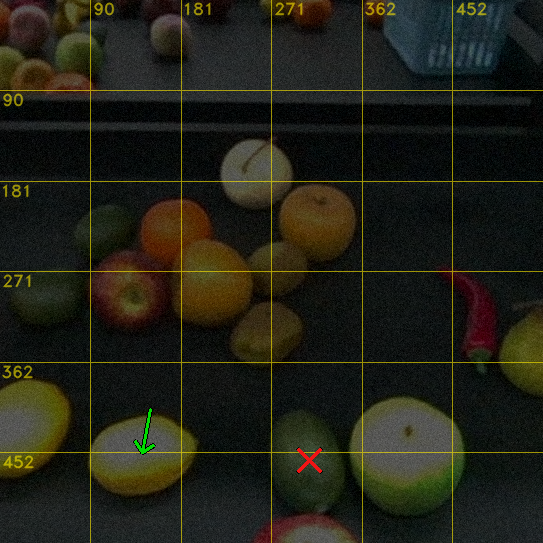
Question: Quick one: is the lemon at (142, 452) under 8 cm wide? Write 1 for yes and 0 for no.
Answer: 1

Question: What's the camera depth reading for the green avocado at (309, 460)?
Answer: ~57.5 cm

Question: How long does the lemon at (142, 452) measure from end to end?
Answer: ~8.4 cm

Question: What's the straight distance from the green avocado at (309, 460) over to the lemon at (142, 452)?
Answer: ~12.5 cm

